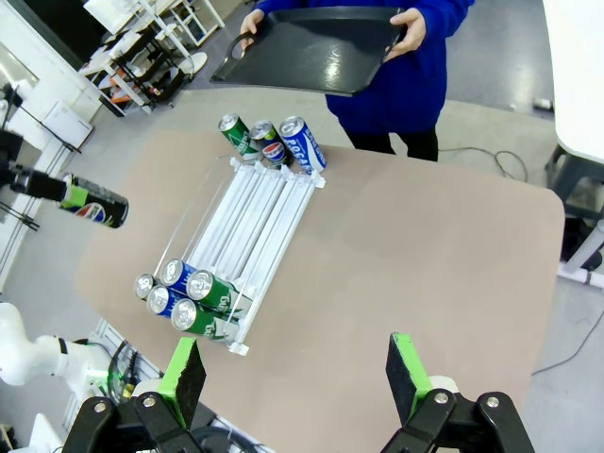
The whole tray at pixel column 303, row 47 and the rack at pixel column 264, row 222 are 14.4 inches apart.
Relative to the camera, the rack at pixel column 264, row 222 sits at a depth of 27.8 inches.
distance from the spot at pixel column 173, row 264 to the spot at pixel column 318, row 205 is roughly 11.8 inches
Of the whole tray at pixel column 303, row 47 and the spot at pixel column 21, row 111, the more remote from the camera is the spot at pixel column 21, row 111.
